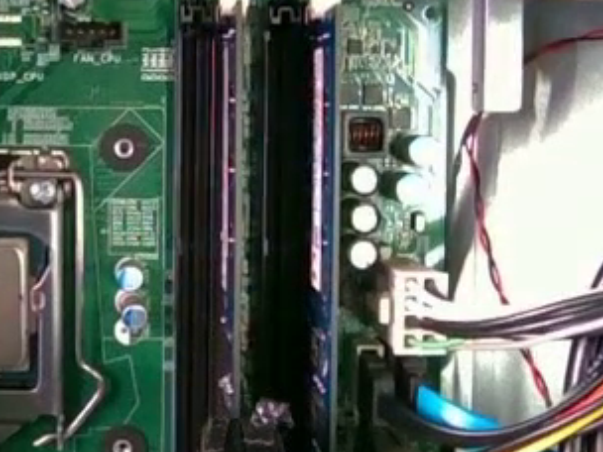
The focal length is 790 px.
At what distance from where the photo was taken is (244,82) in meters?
0.186

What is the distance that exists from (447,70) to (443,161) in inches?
0.94

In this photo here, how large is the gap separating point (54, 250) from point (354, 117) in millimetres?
79

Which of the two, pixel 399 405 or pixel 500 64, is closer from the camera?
pixel 399 405

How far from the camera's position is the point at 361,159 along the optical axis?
193 mm

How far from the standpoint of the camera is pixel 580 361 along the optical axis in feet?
0.558

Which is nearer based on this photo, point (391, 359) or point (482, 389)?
point (391, 359)

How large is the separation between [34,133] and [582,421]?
0.134 meters

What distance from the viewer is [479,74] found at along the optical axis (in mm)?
209

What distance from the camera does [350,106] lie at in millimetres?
196

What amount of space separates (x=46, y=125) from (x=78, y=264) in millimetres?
35

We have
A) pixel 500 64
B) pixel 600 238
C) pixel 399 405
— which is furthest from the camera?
pixel 600 238

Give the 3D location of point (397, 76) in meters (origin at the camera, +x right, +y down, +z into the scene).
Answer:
(0.024, -0.038, 0.198)

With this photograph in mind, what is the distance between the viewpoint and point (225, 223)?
18.9cm

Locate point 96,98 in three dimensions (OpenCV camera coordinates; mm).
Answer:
(-50, -31, 186)

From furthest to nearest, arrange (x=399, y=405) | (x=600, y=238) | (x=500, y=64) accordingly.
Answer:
(x=600, y=238) → (x=500, y=64) → (x=399, y=405)

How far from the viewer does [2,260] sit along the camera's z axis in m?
0.182

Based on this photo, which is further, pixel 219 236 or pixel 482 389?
pixel 482 389

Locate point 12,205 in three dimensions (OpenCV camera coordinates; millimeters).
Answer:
(-69, -5, 182)

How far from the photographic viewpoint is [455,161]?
214mm

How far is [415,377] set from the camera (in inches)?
7.57

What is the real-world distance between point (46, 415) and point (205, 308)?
0.047m
